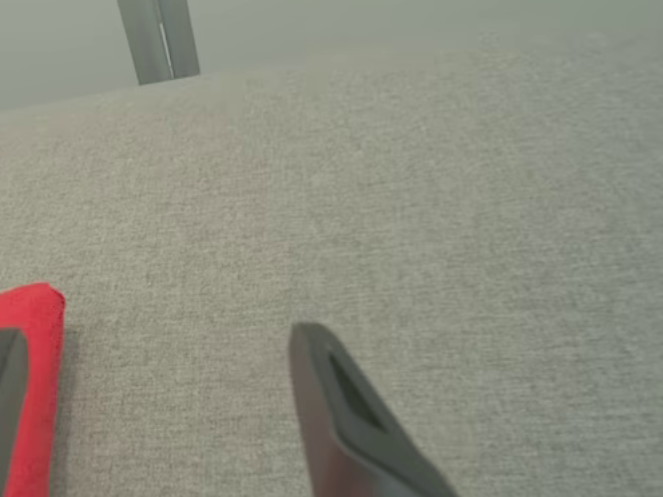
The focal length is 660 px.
**Question:** From the camera's point of view, is the surface at (288, 20) more than 170cm away?
**Answer:** nope

**Question:** Checking: how far is the surface at (488, 164) from the surface at (596, 314)? Report lengths in cm. No need to be exact.
**Answer:** 9

**Question:** What's the distance to the surface at (461, 254) from the camera position? Report lengths in cm. No need to be exact.
**Answer:** 25

**Question:** how far is the surface at (501, 88) from the surface at (157, 309) in real life
Report lengths in cm. No need to be exact.
**Answer:** 20

